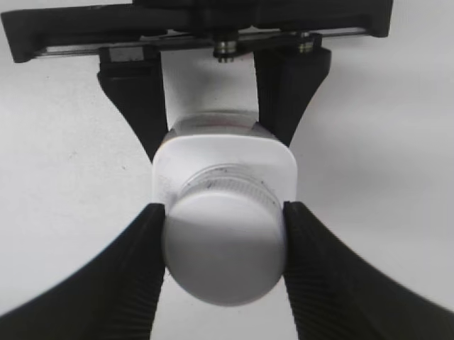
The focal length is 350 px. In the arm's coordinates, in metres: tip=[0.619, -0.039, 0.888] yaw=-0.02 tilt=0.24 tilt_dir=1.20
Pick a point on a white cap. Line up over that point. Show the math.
White cap: pixel (223, 251)
Spot straight below the gripper: (225, 229)
Error right in the picture: about -0.003 m
Error up in the picture: about 0.006 m (measured in the arm's xy plane; from this camera angle, the point appears below the landing spot)
Picture right, in the arm's axes = (cos(yaw), sin(yaw)) = (cos(-0.02), sin(-0.02)) = (1.000, -0.020)
Picture up, in the arm's axes = (-sin(yaw), cos(yaw)) = (0.020, 1.000)
Move = error right * picture right + error up * picture up = -0.003 * (1.000, -0.020) + 0.006 * (0.020, 1.000) = (-0.003, 0.006) m
New position = tip + move = (0.619, -0.039) + (-0.003, 0.006) = (0.616, -0.033) m
Distance to move = sqrt((-0.003)^2 + 0.006^2) = 0.007 m
Lined up already (within 0.02 m)? 0.007 < 0.02, so yes
